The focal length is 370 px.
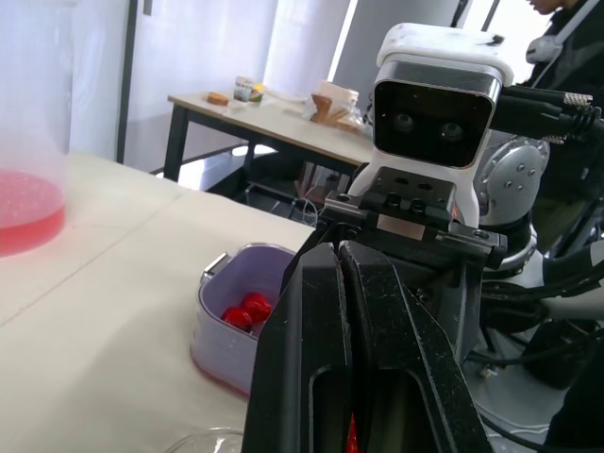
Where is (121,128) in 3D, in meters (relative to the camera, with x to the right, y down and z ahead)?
(-0.532, -0.286, 1.084)

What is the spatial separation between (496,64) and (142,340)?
1.125 feet

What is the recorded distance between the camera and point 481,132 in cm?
12.9

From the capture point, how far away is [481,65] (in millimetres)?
121

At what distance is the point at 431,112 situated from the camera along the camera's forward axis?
0.429 ft

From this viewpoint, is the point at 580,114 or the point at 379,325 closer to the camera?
the point at 379,325

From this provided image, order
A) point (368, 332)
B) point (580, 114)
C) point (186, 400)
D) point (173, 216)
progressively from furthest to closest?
1. point (173, 216)
2. point (186, 400)
3. point (580, 114)
4. point (368, 332)

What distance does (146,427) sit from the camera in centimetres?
27.0

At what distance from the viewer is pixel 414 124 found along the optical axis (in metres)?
0.138

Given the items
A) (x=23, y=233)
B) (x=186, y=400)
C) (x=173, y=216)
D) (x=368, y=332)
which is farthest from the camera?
(x=173, y=216)

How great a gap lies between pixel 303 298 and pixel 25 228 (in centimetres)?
45.2

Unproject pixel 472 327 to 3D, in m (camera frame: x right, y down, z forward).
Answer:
(0.057, 0.034, 0.124)

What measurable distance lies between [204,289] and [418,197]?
21.2cm

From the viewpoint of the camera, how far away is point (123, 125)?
1.082 m

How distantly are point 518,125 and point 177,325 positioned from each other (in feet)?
1.094

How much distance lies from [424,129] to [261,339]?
0.106 meters

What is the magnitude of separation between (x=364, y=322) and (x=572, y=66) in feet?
3.919

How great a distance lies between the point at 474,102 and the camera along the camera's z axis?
12.1 cm

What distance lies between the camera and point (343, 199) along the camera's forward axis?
163mm

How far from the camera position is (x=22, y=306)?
340 mm

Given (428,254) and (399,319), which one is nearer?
(399,319)

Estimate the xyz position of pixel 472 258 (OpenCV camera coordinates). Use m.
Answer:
(0.065, 0.012, 0.142)

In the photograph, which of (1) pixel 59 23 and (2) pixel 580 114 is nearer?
(2) pixel 580 114
